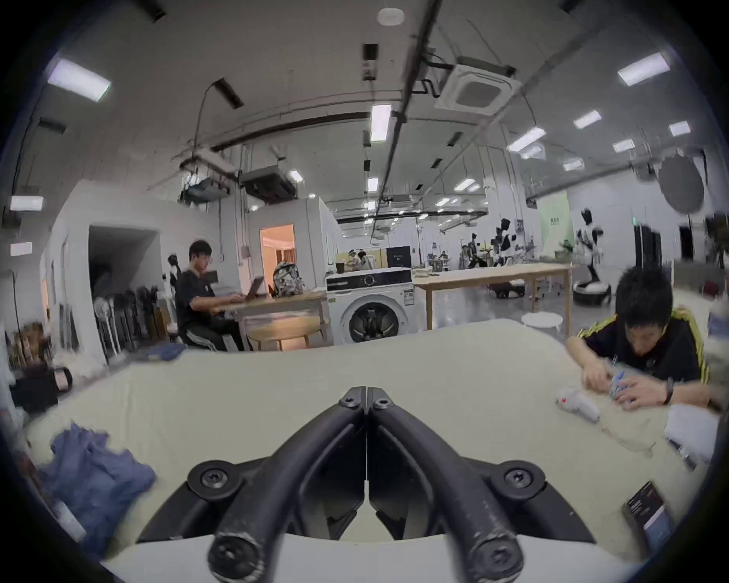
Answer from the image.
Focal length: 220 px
Query: How far is the spot at <459, 203> from where the picture was taken? In cm, please. Tell me briefly.
Result: About 793 centimeters from the camera.
Query: Which of the two, the spot at <202, 250> or the spot at <317, 142>, is further from the camera? Tell me briefly.
Result: The more distant is the spot at <317, 142>.
Query: Tell me the distance from the viewpoint to the spot at <442, 379>. In cm, please. Tell me briefly.
Result: Approximately 57 centimeters.
Query: From where the camera stands, is the spot at <197, 247> or the spot at <311, 159> closer? Tell me briefly.
Result: The spot at <197, 247> is closer.
Query: Give me the range from the camera to the spot at <442, 232>. In cm, please. Tell me briefly.
Result: The camera is 791 centimeters from the spot at <442, 232>.
